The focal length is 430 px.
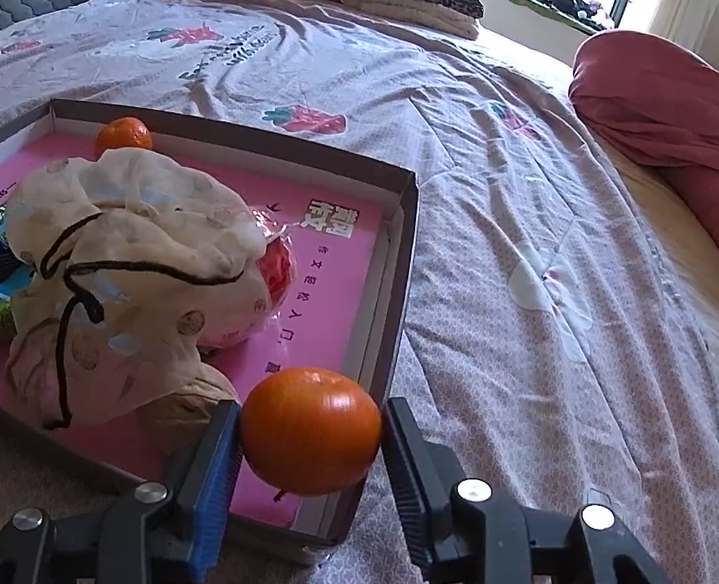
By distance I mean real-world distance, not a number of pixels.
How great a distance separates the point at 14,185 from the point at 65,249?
0.210 metres

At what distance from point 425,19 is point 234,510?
1.152 m

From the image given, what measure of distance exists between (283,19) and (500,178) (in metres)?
0.509

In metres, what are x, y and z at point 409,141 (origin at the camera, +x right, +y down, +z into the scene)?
(0.047, -0.135, 0.366)

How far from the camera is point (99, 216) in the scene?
9.9 centimetres

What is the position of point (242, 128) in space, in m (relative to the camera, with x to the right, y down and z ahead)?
(-0.077, -0.111, 0.263)

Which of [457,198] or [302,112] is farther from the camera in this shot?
[302,112]

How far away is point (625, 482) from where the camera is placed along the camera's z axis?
0.163m

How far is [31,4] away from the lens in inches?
22.64

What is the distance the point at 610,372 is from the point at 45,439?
272 millimetres

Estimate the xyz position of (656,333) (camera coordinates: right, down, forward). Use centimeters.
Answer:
(21.1, 2.7, 24.5)

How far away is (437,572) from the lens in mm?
65

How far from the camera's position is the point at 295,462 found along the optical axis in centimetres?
9.4

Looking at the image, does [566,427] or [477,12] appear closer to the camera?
[566,427]

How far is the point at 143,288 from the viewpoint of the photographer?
0.095 m

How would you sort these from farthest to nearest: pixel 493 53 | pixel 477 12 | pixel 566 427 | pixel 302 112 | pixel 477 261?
pixel 477 12
pixel 493 53
pixel 302 112
pixel 477 261
pixel 566 427

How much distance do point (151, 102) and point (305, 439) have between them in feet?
1.190

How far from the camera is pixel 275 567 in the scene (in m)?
0.116

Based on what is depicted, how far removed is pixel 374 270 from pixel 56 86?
0.391 m

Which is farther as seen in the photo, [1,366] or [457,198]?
[457,198]

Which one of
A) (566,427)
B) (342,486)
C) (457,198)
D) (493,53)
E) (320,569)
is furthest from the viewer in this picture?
(493,53)

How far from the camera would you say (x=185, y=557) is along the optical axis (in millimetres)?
58

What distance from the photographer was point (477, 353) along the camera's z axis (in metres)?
0.206
